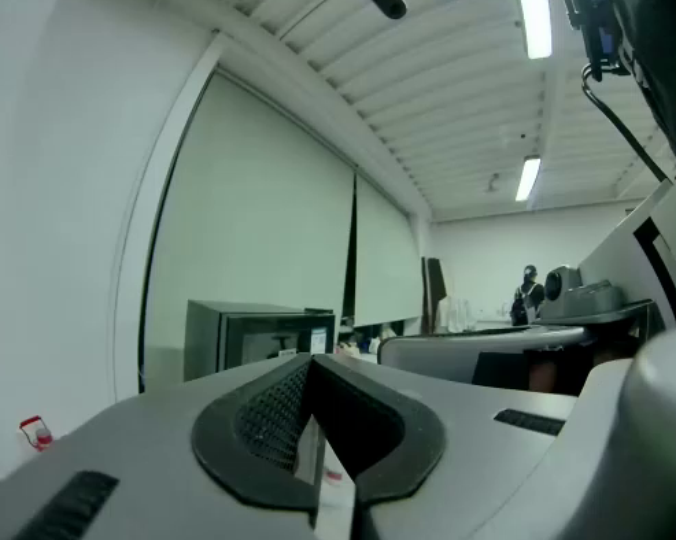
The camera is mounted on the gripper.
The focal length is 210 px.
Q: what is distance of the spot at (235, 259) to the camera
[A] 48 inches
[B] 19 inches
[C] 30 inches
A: A
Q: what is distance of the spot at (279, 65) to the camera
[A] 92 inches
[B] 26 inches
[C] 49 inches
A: C
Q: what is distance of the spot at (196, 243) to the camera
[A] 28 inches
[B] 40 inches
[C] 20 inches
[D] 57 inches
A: B
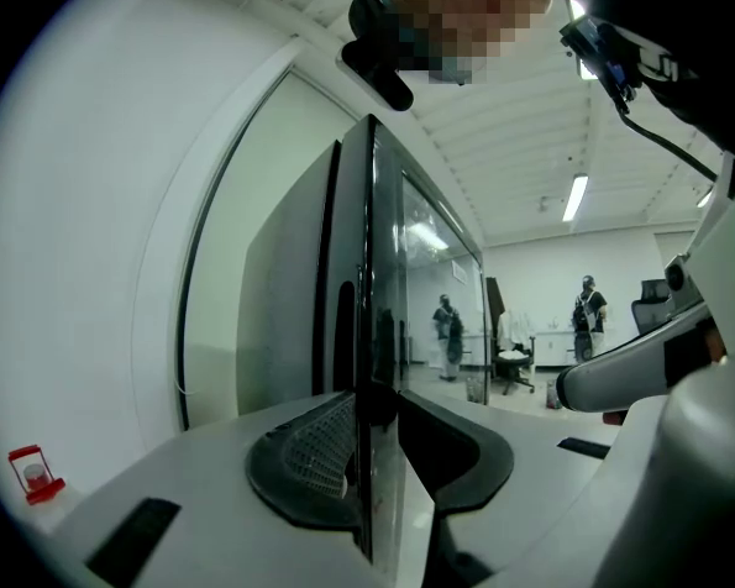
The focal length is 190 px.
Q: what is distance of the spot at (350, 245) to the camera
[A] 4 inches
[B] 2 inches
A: A
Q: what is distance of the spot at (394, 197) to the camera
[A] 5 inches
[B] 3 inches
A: A
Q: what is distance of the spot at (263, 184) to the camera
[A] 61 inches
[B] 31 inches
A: B
